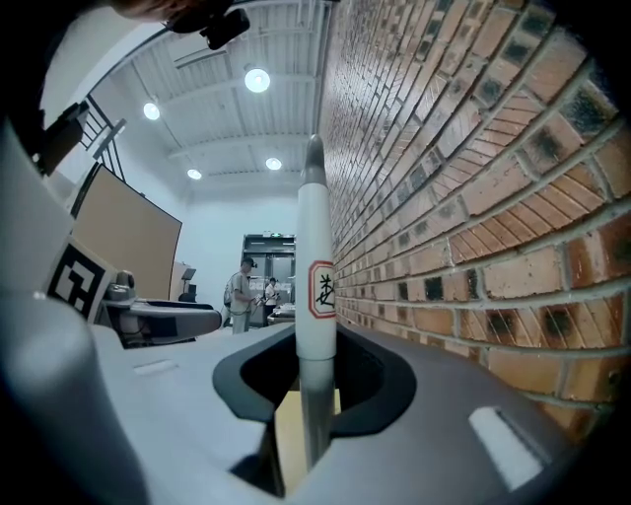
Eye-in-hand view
Depth reading at the point at column 349, row 246? (in meters)
Approximately 0.80 m
Compared with the point at column 383, row 329, is the point at column 345, row 215 farther from the camera?
Yes
For this image, determine the depth of the point at column 231, row 180. (in meters)
Approximately 5.44 m
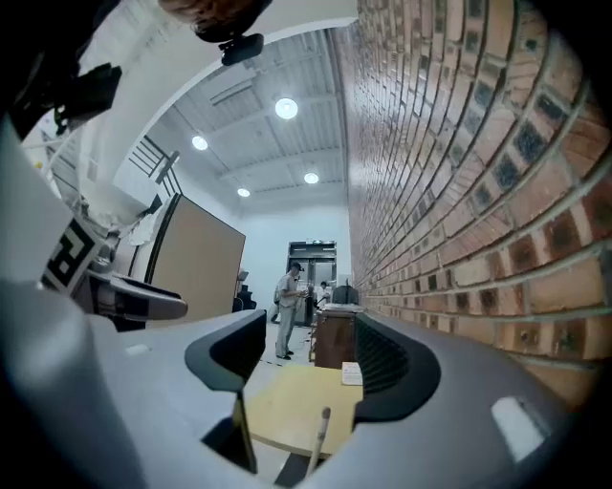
Depth reading at the point at column 227, row 278? (in meters)
Approximately 1.38 m
Compared with the point at column 321, row 349, is the point at column 240, row 143 farther from the camera?
Yes
For this image, determine the depth of the point at column 316, row 373. (in meters)
Approximately 0.65 m
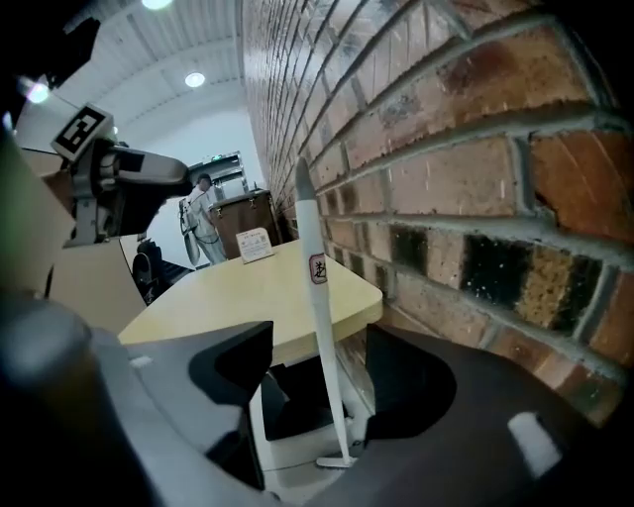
Depth reading at the point at column 284, row 247? (in meters)
Approximately 0.64 m
Compared with the point at column 224, row 242, is the point at column 274, row 249 farther from the camera?
No
For this image, determine the depth of the point at column 445, row 260. (in meters)
Approximately 0.10 m
